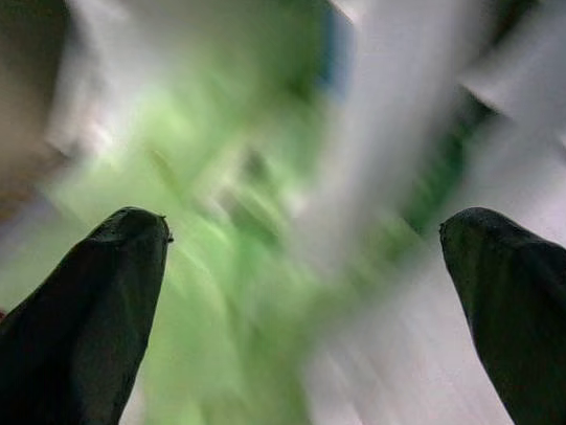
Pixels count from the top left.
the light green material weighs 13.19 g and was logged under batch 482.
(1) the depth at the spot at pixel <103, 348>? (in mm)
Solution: Approximately 67 mm
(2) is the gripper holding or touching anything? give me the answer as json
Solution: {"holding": null, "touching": "can't tell"}
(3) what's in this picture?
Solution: a very blurry close-up of green and whitish material, with two dark gripper fingers poking in from the sides.
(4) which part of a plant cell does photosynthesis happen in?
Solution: the chloroplasts
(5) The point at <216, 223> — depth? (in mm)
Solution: Approximately 350 mm
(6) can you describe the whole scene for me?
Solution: two dark gripper fingers reach in from the lower left and lower right, spread apart. behind them everything is badly blurred, with a light green area through the middle and pale white or grey areas around it. there's also a brownish patch at the upper left, but it's too blurry to say what the things are.
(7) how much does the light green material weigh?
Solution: it weighs 13.19 g.
